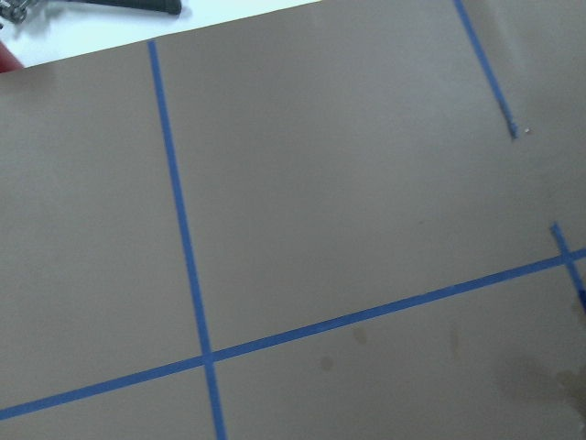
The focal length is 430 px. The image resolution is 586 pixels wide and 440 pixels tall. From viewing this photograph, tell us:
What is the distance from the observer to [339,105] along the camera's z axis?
516mm

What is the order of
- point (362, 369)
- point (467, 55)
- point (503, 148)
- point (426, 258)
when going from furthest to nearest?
point (467, 55)
point (503, 148)
point (426, 258)
point (362, 369)

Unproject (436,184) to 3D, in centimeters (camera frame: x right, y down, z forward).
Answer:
(16.4, -4.3, 48.8)

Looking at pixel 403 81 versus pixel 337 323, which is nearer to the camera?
pixel 337 323

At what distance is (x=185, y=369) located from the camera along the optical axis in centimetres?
43.2

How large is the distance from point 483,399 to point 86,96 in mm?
560

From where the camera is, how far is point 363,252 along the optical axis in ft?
1.529

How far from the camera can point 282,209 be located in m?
0.480

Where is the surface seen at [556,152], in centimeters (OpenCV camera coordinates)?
(30.9, -8.2, 50.0)

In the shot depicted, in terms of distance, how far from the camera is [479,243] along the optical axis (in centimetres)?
46.9

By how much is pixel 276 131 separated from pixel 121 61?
218 mm

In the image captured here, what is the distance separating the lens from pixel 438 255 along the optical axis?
46.5 cm

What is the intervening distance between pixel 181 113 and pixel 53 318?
26.9cm

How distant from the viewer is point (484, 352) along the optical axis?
436 mm

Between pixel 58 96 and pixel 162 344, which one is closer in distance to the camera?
pixel 162 344

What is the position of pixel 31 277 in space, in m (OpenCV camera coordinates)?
(-0.282, 0.059, 0.458)

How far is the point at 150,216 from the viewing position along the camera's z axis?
1.566 ft

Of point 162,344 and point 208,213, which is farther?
point 208,213

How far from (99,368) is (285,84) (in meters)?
0.380

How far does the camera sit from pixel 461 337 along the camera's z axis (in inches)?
17.35

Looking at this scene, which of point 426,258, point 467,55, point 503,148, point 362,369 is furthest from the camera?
point 467,55

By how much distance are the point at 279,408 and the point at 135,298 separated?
0.188 metres

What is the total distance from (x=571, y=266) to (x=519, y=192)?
0.097 metres
